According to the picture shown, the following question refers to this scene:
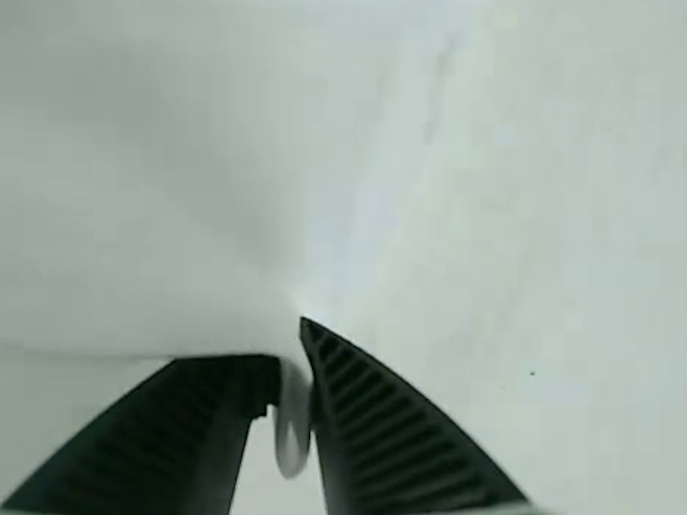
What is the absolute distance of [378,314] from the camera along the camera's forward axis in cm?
14.6

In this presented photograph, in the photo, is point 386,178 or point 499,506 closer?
point 499,506

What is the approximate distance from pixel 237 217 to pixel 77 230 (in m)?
0.032

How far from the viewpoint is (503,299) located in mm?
154

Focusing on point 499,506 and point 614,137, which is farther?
point 614,137

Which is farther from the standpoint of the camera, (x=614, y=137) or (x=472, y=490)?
(x=614, y=137)

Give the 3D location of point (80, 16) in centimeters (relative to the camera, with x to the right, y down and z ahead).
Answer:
(-4.9, -4.5, 12.0)

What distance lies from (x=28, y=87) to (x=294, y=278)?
2.52 inches

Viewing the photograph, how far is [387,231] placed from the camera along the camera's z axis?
0.471 ft

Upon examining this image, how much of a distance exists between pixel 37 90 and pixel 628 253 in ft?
0.439

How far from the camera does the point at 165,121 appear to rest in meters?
0.128

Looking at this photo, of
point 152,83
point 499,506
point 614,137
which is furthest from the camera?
point 614,137

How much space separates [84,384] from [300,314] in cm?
4.6

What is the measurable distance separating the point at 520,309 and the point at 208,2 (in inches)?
3.73

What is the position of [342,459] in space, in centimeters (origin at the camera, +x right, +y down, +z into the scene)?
(0.0, 3.0, 10.0)

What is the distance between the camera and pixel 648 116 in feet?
0.514

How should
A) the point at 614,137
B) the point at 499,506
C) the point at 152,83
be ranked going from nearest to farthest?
the point at 499,506, the point at 152,83, the point at 614,137

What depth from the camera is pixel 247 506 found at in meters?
0.145

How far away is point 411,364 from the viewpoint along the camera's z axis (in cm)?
15.0

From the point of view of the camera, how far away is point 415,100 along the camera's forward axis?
0.459 feet

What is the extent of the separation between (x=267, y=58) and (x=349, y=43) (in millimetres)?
17

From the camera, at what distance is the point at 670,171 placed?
0.161 m

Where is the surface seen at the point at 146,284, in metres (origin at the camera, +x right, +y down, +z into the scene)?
(-0.040, 0.006, 0.133)
